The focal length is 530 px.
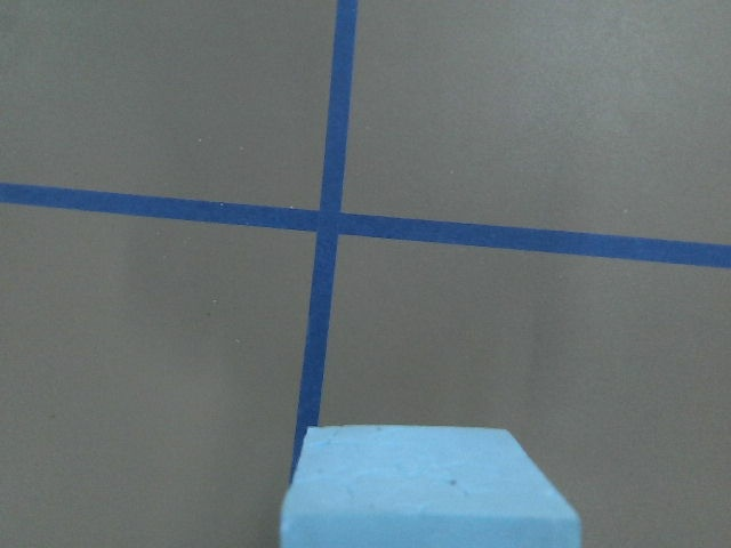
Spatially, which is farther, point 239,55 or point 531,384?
point 239,55

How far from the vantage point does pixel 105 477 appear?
242mm

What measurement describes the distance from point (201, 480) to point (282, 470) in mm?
38

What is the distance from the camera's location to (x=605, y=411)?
22.5 centimetres

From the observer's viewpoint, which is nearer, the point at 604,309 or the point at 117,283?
the point at 604,309

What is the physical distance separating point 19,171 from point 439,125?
0.205m

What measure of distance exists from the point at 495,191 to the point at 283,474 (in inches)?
6.22

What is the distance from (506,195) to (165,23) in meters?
0.184

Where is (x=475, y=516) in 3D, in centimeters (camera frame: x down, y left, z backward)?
(4.9, -2.2, -10.6)

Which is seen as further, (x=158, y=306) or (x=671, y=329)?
(x=158, y=306)

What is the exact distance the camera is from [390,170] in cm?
24.1

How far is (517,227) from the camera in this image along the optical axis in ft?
0.768

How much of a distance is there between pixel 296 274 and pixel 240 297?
2.8 cm

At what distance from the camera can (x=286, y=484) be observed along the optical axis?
0.770ft

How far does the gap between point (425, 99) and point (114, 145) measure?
5.92 inches

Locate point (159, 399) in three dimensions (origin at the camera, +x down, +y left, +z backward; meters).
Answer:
(0.059, 0.095, -0.243)

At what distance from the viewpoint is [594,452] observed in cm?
22.4

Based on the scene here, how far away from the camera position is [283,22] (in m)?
0.251

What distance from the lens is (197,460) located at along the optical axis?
0.239 metres

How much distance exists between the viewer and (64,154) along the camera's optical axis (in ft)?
0.841

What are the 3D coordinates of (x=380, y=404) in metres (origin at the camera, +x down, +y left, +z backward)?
(0.059, -0.007, -0.234)
